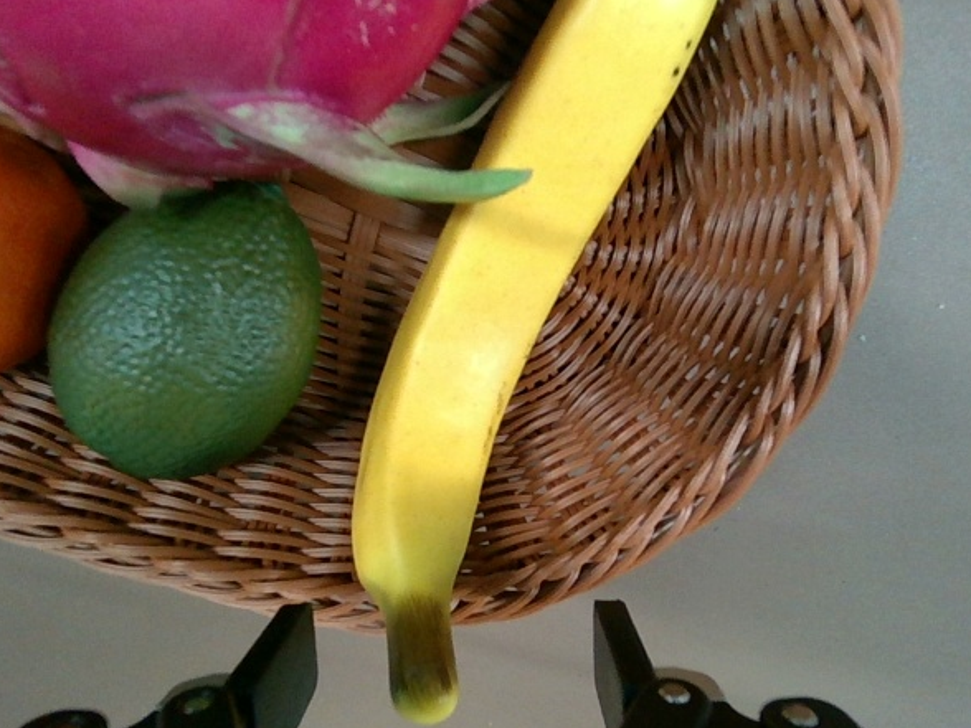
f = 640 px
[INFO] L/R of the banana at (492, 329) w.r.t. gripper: Right.
